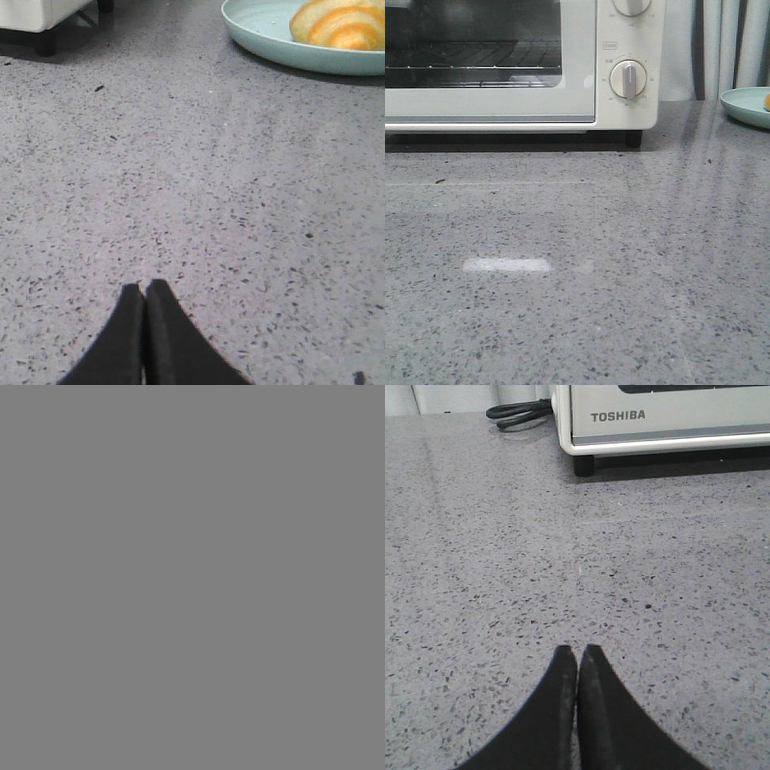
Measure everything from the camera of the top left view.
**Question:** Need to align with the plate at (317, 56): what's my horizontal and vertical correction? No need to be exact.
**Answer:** right by 130 mm, up by 58 mm

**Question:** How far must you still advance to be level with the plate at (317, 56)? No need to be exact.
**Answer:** approximately 237 mm

